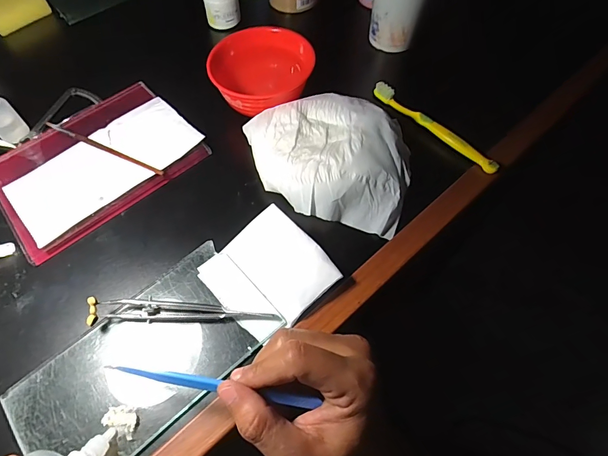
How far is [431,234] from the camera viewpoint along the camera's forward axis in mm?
342

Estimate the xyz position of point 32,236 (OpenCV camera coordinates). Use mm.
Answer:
(-251, 8, 325)

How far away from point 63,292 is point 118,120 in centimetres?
19.5

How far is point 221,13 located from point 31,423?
0.485m

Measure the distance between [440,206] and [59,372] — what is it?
346 mm

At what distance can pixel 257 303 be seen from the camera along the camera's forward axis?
31.0 cm

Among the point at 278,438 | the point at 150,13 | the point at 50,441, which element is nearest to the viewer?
the point at 278,438

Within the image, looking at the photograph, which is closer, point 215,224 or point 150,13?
point 215,224

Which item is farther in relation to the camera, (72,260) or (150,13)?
(150,13)

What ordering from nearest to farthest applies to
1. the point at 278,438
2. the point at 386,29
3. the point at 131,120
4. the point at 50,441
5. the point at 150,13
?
the point at 278,438, the point at 50,441, the point at 131,120, the point at 386,29, the point at 150,13

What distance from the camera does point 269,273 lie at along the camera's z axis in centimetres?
32.0

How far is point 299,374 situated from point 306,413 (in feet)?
0.120

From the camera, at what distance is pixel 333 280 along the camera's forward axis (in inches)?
11.90

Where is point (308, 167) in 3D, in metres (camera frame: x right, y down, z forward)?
(0.003, -0.055, 0.338)

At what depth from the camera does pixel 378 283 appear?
1.056 feet

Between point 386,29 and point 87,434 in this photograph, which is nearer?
point 87,434

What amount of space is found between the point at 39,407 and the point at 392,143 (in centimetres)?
36.5

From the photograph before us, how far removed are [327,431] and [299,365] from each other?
46 millimetres

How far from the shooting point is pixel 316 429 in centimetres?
22.2

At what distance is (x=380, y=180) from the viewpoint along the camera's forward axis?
346mm

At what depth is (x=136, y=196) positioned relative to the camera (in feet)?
1.164

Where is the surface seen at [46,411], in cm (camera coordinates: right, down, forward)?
(-19.1, 13.7, 26.2)

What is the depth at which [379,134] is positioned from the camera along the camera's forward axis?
35.7 centimetres
